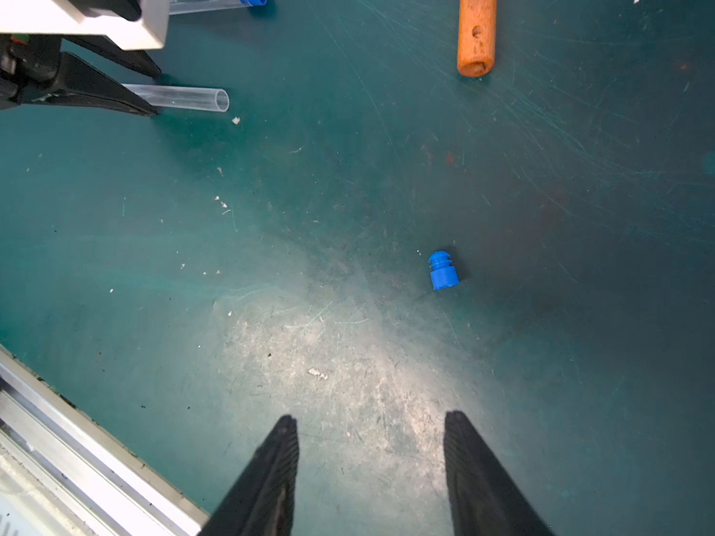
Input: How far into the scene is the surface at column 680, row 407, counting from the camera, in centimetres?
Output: 17.4 centimetres
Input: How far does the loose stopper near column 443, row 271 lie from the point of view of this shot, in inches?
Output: 7.6 inches
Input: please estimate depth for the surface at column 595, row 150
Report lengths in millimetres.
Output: 187 millimetres
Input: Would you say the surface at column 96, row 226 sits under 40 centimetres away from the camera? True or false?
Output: true
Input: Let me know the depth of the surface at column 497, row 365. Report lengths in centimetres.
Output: 19.9 centimetres
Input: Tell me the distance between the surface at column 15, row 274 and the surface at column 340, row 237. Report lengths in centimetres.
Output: 32.1 centimetres
